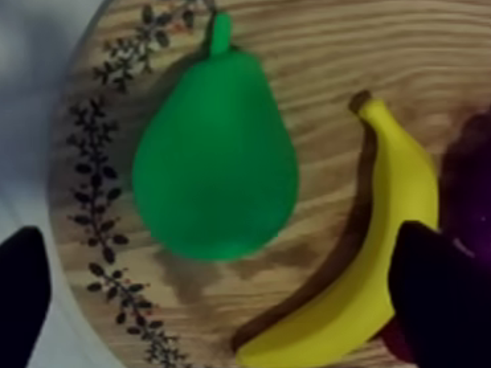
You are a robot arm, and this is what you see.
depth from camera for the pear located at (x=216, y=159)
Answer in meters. around 0.198 meters
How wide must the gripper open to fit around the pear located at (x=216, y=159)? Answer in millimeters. around 66 millimeters
